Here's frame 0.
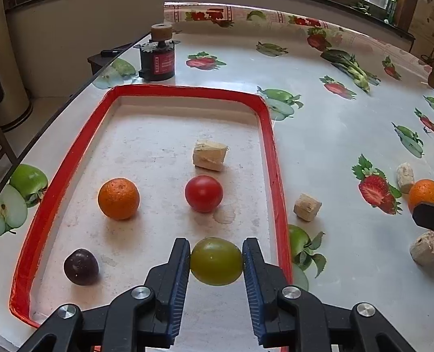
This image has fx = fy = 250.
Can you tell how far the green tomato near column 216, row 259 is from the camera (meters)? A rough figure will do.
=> Approx. 0.12 meters
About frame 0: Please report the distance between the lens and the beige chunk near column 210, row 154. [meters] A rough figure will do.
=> Approx. 0.24 meters
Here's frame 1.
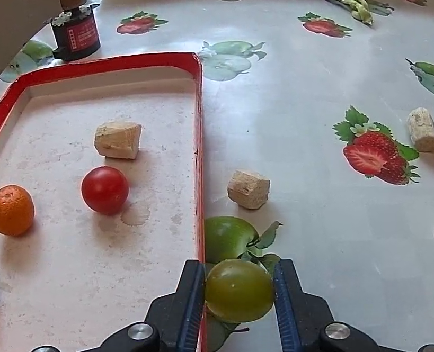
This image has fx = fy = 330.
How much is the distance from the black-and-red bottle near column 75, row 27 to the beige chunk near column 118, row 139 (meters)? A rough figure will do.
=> Approx. 0.22 meters
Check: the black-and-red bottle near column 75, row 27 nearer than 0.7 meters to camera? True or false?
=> True
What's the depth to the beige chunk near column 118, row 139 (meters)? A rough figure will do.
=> Approx. 0.23 meters
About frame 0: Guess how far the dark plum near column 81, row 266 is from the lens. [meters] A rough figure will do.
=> Approx. 0.15 meters
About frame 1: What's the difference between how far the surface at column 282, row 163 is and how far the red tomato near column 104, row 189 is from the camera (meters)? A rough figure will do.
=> Approx. 0.04 meters
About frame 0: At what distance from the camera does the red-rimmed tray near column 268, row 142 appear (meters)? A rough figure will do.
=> Approx. 0.27 meters
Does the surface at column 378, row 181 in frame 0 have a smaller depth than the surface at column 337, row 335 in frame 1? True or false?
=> False
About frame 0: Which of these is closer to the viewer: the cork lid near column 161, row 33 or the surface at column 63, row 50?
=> The cork lid near column 161, row 33
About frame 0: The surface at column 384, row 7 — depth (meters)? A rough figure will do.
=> Approx. 1.00 meters
